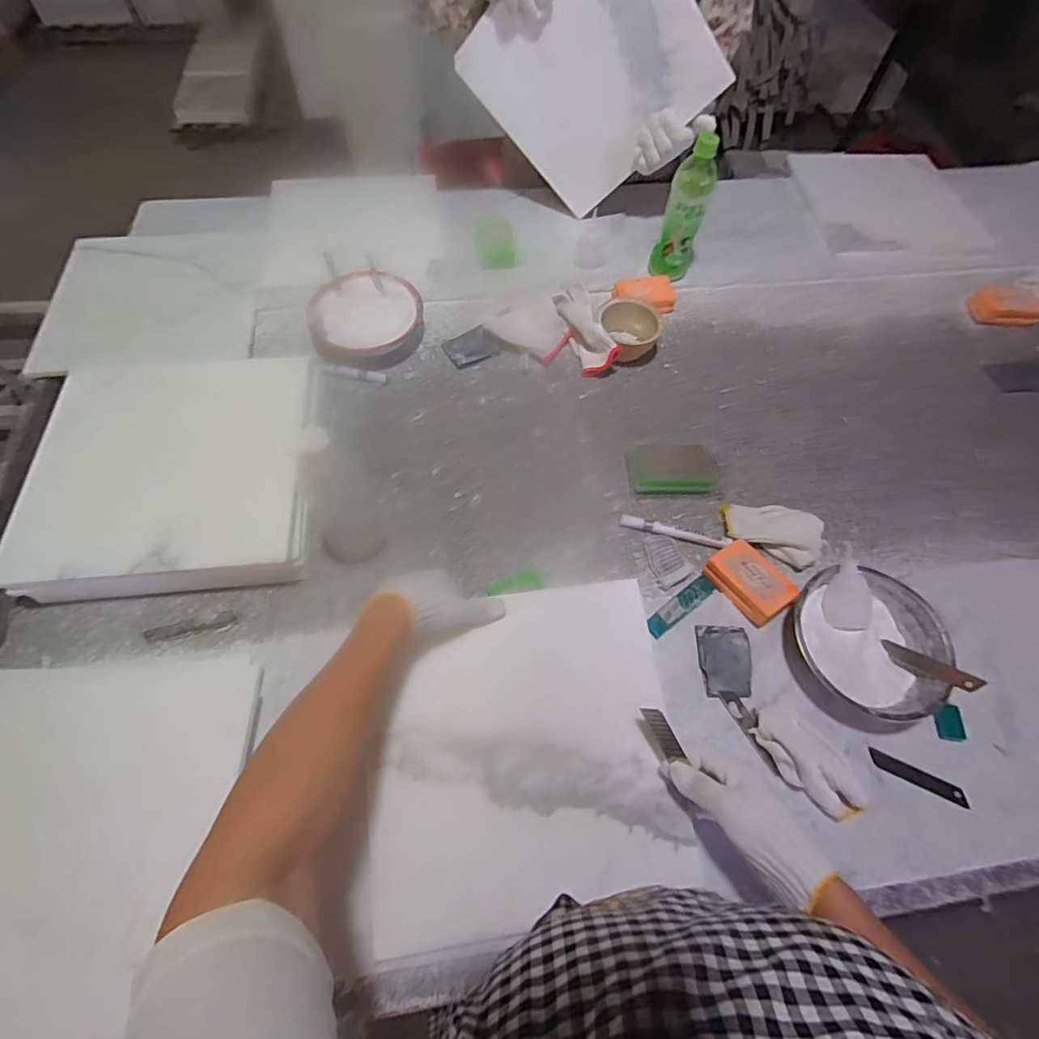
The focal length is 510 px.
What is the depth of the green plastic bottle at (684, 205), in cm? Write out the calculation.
Edge pixels: (710, 130), (664, 276)
Real size ≈ 24.3 cm
Size in pixels = √((710 - 664)² + (276 - 130)²) = 153 px
Depth = focal length · real size / size in pixels = 510 · 24.3 / 153 = 81.0 cm
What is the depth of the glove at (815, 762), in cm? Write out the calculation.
Edge pixels: (757, 712), (863, 810)
Real size ≈ 14.5 cm
Size in pixels = √((863 - 757)² + (810 - 712)²) = 144 px
Depth = focal length · real size / size in pixels = 510 · 14.5 / 144 = 51.4 cm
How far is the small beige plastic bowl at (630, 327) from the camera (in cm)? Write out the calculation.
Edge pixels: (630, 298), (630, 364)
Real size ≈ 10.2 cm
Size in pixels = 364 - 298 = 66 px
Depth = focal length · real size / size in pixels = 510 · 10.2 / 66 = 78.8 cm
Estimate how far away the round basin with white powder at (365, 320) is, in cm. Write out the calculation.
Edge pixels: (307, 320), (424, 320)
Real size ≈ 17.6 cm
Size in pixels = 424 - 307 = 117 px
Depth = focal length · real size / size in pixels = 510 · 17.6 / 117 = 76.7 cm
